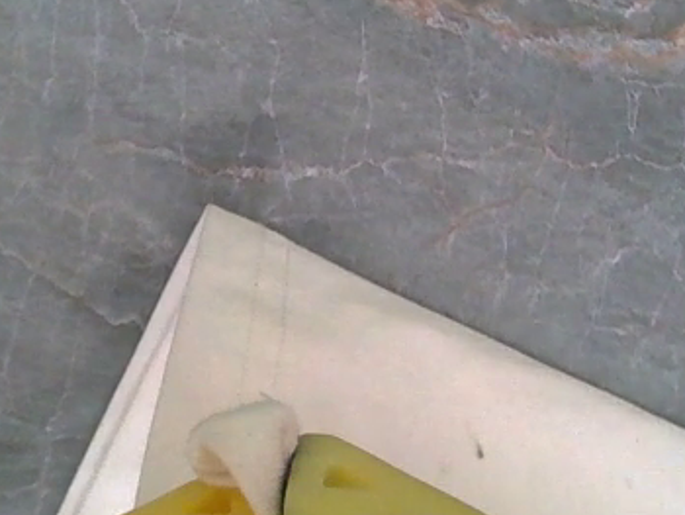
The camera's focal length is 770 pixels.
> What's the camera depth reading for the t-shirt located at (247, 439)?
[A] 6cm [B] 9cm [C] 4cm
B
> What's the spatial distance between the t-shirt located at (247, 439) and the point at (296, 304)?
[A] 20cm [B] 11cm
B
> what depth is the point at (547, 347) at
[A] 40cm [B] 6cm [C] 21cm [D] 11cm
C
